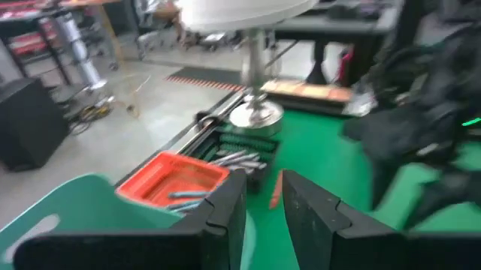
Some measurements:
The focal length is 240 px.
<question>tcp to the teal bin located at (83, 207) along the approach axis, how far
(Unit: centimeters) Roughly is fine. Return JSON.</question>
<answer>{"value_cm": 19}</answer>
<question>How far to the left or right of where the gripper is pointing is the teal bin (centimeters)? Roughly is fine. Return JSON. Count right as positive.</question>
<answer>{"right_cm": -24}</answer>
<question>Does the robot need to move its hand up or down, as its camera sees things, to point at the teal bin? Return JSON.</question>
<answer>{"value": "down"}</answer>
